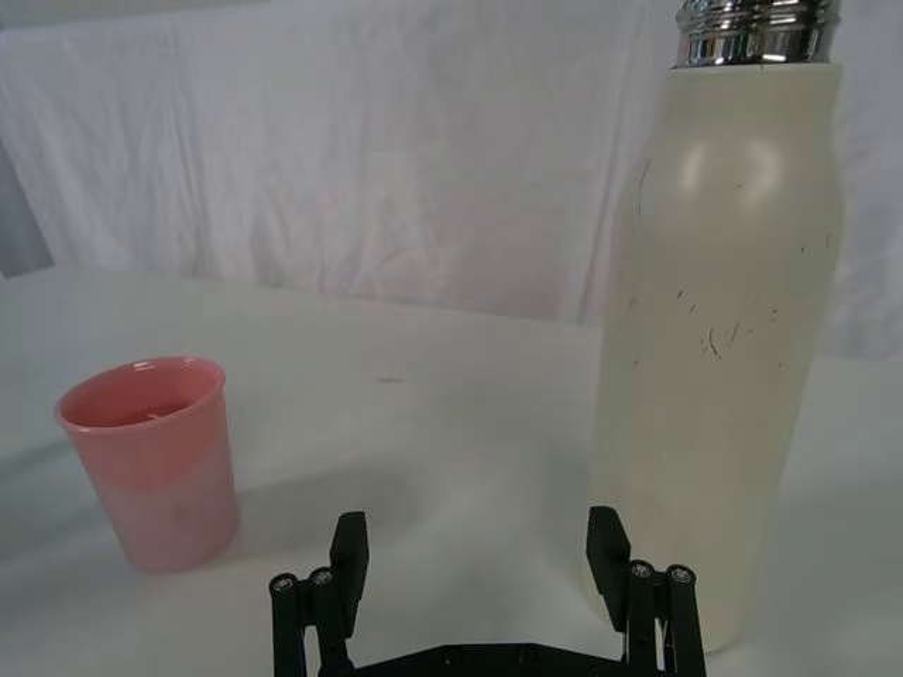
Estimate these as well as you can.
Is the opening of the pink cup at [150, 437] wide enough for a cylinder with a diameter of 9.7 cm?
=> no
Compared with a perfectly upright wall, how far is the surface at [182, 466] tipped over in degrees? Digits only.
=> 8
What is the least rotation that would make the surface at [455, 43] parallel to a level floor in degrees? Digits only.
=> 89
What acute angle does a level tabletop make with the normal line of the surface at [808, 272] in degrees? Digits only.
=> 0
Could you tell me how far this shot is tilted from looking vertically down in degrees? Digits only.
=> 67
